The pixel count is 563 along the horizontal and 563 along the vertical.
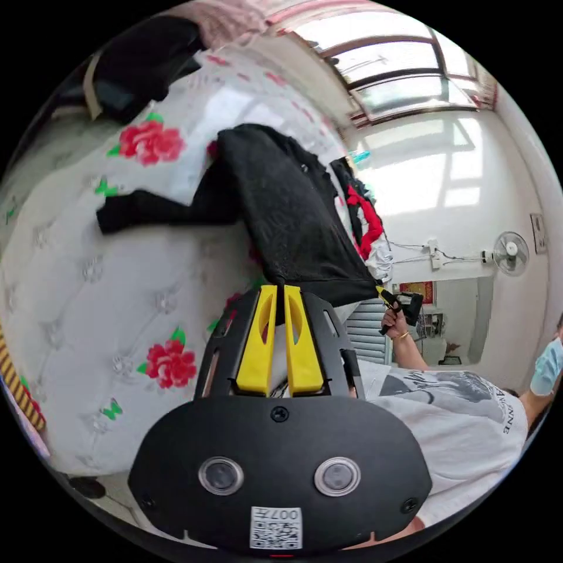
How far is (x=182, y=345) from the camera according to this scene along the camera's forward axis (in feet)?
0.82

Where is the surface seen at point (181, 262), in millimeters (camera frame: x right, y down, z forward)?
(-185, -44, 267)

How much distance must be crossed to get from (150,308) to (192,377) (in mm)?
145

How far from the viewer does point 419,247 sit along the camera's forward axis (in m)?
1.63

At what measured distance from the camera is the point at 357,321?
87.08 inches

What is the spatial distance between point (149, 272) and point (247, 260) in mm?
213

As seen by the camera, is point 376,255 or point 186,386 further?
point 376,255

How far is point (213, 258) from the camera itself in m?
0.32

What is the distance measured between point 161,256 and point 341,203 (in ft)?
3.54

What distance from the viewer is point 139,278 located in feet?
0.69

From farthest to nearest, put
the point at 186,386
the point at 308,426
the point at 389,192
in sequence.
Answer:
the point at 389,192 > the point at 186,386 > the point at 308,426

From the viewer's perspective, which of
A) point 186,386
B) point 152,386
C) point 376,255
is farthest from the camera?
point 376,255

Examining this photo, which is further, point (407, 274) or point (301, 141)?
point (407, 274)

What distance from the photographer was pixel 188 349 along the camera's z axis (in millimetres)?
257

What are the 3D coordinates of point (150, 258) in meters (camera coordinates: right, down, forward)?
(-0.225, -0.048, 0.225)

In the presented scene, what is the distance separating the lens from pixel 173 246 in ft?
0.84

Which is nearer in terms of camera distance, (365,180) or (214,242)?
(214,242)

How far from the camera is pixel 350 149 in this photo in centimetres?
175.6

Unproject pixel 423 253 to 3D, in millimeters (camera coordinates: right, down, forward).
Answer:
(1784, -414, 1603)

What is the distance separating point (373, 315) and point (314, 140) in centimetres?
214.5

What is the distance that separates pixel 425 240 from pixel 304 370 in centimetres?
239.4

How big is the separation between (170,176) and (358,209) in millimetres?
1234

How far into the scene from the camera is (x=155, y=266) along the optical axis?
0.23 meters
